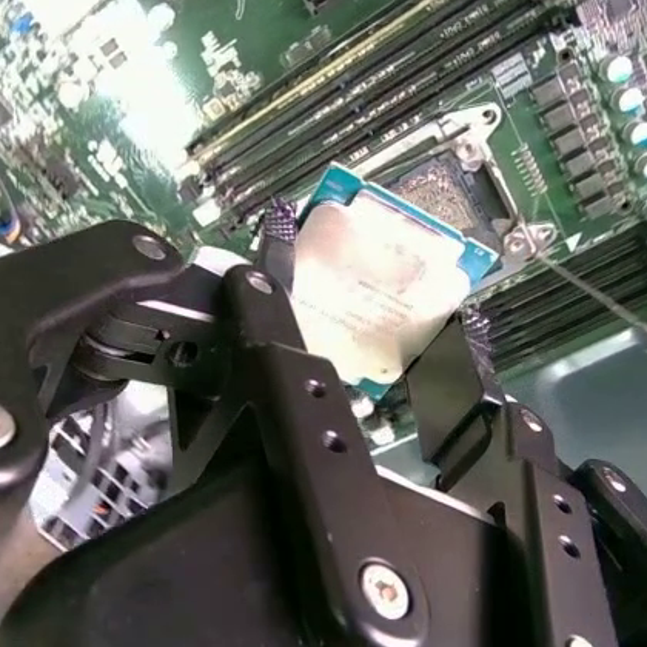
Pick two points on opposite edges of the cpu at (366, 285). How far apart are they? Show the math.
Real size ~ 4.2 cm
Edges: (293, 242), (440, 329)
Size in pixels = sqrt((440 - 293)**2 + (329 - 242)**2) = 171 px
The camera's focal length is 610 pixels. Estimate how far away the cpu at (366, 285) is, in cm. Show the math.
Depth = focal length * real size / size in pixels = 610 * 4.2 / 171 = 15.0 cm
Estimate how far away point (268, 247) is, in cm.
12.9
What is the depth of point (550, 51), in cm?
21.6
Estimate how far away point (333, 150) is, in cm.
23.6
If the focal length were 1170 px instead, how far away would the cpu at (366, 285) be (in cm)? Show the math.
Depth = focal length * real size / size in pixels = 1170 * 4.2 / 171 = 28.7 cm
